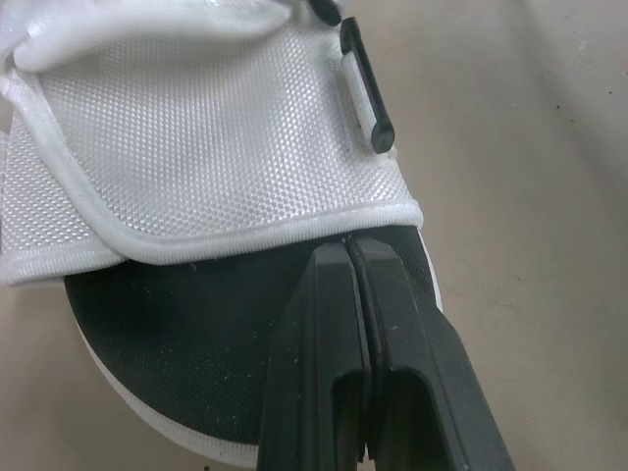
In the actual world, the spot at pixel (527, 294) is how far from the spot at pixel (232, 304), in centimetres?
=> 9.1 cm
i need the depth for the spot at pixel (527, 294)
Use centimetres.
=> 12.1 cm
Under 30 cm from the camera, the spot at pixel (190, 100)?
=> Yes
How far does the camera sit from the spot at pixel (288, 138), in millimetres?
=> 106 mm
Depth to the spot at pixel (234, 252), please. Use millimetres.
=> 96 mm
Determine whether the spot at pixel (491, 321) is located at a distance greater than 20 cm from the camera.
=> No
